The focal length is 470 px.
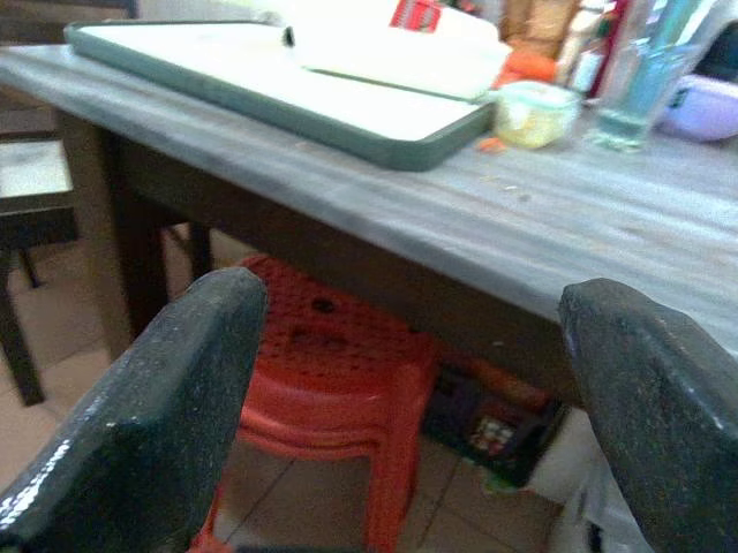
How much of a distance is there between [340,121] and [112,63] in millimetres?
233

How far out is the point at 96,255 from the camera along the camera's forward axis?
0.533 meters

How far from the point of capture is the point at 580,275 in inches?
9.55

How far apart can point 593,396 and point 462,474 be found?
37.51 inches

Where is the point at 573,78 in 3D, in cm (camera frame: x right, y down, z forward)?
(28.5, -26.8, 65.1)

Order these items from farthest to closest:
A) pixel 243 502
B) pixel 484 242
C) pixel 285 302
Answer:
pixel 243 502, pixel 285 302, pixel 484 242

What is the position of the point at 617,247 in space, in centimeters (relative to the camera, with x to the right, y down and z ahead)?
(14.6, -1.4, 27.5)

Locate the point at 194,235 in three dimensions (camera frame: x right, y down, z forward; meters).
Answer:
(-0.348, -0.070, 0.929)

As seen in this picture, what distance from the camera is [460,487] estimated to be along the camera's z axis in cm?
92.3

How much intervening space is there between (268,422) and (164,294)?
220 millimetres

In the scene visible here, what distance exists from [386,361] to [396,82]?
297mm

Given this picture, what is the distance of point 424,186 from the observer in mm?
313

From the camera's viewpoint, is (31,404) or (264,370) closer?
(264,370)

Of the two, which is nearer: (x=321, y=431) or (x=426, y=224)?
(x=426, y=224)

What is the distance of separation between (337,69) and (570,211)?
0.258 meters

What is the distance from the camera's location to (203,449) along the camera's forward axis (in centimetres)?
7.0

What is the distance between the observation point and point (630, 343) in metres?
0.075

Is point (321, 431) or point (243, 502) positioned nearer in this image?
point (321, 431)

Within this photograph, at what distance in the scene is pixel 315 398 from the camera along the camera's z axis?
49.9 cm

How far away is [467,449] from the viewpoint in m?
0.971

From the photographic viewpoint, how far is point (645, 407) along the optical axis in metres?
0.071

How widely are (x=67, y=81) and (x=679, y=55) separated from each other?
504mm

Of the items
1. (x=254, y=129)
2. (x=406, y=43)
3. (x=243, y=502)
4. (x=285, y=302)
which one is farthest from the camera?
(x=243, y=502)
